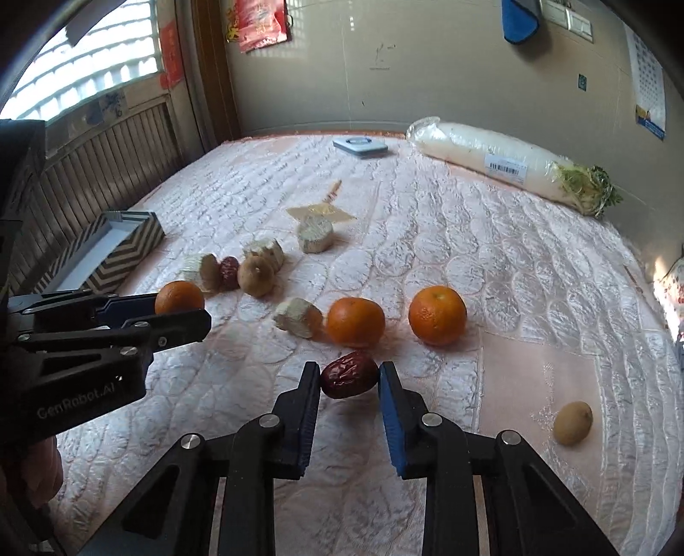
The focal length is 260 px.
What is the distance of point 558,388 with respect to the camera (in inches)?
4.55

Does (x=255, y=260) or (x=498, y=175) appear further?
(x=498, y=175)

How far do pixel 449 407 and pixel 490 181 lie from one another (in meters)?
0.317

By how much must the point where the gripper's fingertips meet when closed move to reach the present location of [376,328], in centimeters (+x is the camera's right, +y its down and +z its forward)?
(1.6, -2.4, 0.7)

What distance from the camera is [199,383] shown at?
0.456 feet

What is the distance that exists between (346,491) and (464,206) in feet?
0.912

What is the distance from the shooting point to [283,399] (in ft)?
0.302

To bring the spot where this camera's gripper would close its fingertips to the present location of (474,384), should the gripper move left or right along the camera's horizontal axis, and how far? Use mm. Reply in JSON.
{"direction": "right", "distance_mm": 71}

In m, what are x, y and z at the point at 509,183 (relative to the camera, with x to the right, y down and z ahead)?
(0.231, -0.167, 0.285)

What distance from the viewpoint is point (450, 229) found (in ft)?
0.731

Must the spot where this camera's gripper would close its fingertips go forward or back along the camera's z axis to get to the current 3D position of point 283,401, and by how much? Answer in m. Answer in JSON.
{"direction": "back", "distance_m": 0.038}

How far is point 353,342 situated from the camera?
0.448 ft

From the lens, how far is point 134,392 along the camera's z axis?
0.067 metres

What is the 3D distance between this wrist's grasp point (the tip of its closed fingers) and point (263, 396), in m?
0.048

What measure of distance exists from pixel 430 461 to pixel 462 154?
1.213ft

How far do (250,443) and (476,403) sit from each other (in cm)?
11.3

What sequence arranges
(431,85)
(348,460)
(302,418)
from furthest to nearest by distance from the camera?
(431,85)
(348,460)
(302,418)

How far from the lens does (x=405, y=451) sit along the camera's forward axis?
0.224 ft

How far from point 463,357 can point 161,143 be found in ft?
2.590

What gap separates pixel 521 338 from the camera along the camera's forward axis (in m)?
0.142

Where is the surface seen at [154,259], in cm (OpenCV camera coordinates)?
(-20.6, -4.8, 22.9)

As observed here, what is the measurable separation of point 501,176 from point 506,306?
0.771ft

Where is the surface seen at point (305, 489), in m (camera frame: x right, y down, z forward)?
(-0.018, 0.087, 0.100)

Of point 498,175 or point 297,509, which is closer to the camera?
point 297,509

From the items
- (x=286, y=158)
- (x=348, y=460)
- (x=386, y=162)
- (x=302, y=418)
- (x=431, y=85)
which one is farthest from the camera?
(x=431, y=85)

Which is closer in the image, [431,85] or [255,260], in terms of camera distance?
[255,260]

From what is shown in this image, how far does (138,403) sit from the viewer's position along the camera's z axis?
0.128 metres
